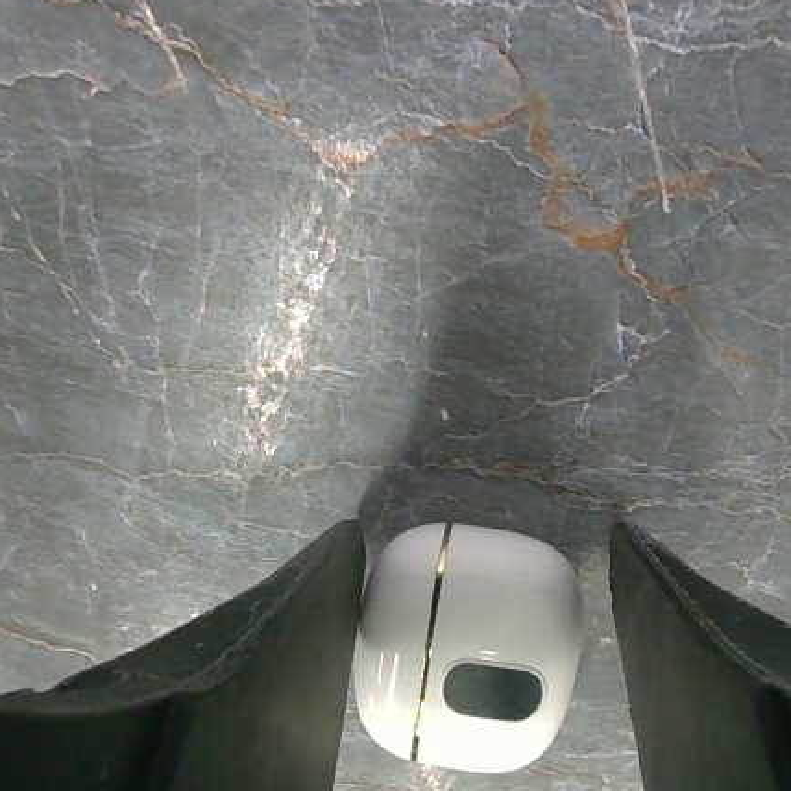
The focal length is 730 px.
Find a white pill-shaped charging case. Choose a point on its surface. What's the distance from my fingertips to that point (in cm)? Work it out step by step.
Where the fingertips would meet: pixel (486, 538), depth ≈ 14.9 cm
White pill-shaped charging case: pixel (468, 649), depth ≈ 13.7 cm
Ahead = object depth - fingertip depth = 13.7 - 14.9 = -1.2 cm
Right of the fingertips ≈ -0.3 cm
Down from the fingertips ≈ 1.9 cm
Straight-line distance = √(ahead² + right² + down²) = √((-1.2)² + (-0.3)² + 1.9²) = 2.3 cm
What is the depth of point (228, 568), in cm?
16.0
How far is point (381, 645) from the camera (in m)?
0.139
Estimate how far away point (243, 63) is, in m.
0.126
